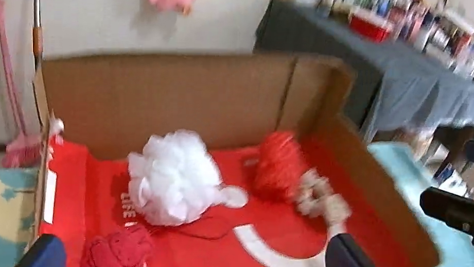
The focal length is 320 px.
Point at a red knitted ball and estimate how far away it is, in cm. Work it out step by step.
Position in the image: (281, 166)
Endpoints: (276, 201), (287, 132)
Size in pixels = sqrt((287 - 276)^2 + (201 - 132)^2) = 70 px
Real size: about 8.3 cm
Distance from the camera = focal length * real size / size in pixels = 320 * 8.3 / 70 = 37.9 cm
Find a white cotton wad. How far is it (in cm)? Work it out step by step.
Position in the image: (175, 182)
Endpoints: (149, 139), (195, 220)
Size in pixels = sqrt((195 - 149)^2 + (220 - 139)^2) = 93 px
Real size: about 9.2 cm
Distance from the camera = focal length * real size / size in pixels = 320 * 9.2 / 93 = 31.7 cm
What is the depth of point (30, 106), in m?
1.239
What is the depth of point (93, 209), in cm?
31.3
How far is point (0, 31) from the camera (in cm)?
94.7
